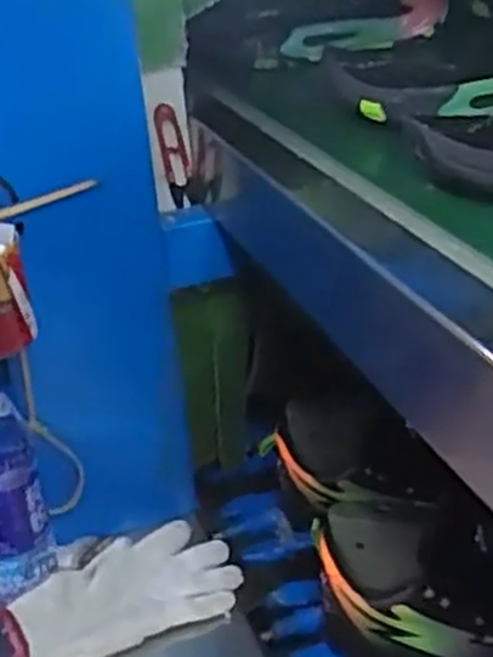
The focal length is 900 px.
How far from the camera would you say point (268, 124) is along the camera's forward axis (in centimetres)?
72.1

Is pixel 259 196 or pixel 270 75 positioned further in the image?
pixel 270 75

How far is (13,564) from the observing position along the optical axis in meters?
0.807

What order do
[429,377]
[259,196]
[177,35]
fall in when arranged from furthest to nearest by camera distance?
[177,35], [259,196], [429,377]

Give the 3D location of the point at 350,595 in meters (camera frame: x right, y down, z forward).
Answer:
(0.084, 0.218, 0.733)

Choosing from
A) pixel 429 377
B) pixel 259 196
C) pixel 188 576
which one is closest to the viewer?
pixel 429 377

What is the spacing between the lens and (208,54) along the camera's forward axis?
2.876 feet

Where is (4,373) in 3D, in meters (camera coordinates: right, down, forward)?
(-0.191, 0.036, 0.706)

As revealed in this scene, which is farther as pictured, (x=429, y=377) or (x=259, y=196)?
(x=259, y=196)

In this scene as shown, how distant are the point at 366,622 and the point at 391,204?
363mm

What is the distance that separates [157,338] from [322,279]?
12.22 inches

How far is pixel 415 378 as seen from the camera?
1.522 ft

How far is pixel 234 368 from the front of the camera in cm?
92.5

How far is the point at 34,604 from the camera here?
75.4cm

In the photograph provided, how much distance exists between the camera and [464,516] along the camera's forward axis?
0.689 meters

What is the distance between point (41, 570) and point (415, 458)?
0.355m

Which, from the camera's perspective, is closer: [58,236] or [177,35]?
[177,35]

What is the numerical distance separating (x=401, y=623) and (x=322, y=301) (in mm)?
304

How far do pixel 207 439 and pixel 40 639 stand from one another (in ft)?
0.999

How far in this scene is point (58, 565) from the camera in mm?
814

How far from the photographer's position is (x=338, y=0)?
90.7 centimetres

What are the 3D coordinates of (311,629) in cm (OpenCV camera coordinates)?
(5.7, 26.4, 79.0)

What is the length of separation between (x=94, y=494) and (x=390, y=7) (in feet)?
1.876
